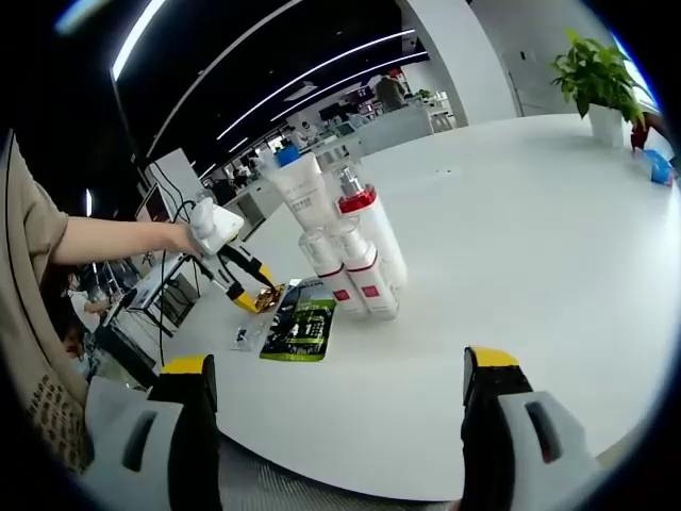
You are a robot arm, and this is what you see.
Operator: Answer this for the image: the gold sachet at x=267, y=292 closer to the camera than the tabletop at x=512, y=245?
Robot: No
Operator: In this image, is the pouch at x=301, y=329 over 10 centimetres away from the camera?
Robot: Yes
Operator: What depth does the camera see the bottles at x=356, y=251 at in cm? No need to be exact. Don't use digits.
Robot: Twenty centimetres
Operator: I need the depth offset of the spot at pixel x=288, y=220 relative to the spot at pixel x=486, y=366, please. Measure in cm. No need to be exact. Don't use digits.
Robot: Sixty-six centimetres
